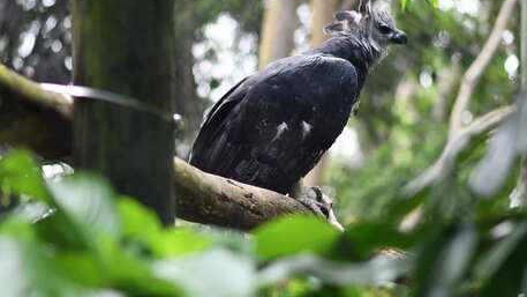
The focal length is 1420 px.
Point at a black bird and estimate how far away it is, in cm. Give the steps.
Position in the image: (294, 105)
Opposite edges: (211, 172), (391, 17)
Apparent size = sqrt((391 - 211)**2 + (172 - 17)**2) = 238 px
Real size ~ 61.0 cm
Depth = focal length * real size / apparent size = 1420 * 61.0 / 238 = 363.9 cm
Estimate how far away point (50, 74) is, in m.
4.712
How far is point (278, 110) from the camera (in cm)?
363.2
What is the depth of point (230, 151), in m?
3.556
